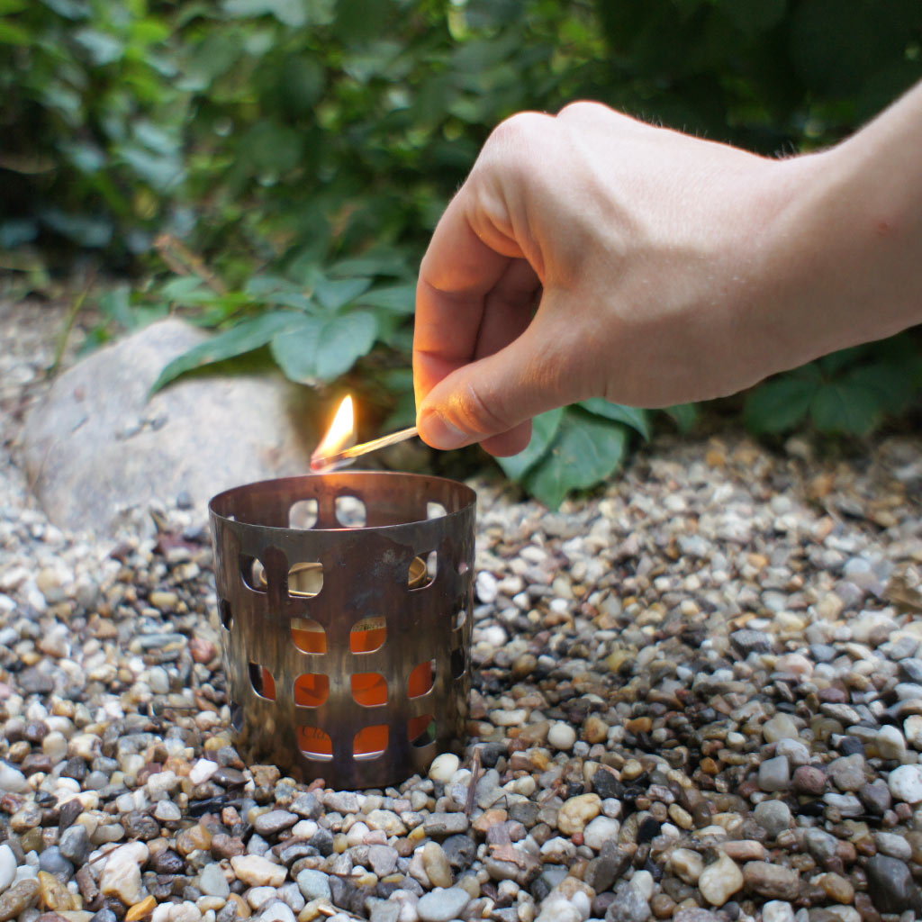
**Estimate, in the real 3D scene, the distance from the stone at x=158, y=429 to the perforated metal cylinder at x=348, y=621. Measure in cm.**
Best guess: 28.9 cm.

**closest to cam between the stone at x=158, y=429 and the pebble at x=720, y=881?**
The pebble.

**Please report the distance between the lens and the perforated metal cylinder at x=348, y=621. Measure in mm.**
About 407 mm from the camera.

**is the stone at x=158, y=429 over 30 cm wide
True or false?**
False

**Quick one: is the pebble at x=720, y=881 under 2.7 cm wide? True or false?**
True

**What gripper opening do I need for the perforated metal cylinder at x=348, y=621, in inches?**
I'd put it at 3.2 in.

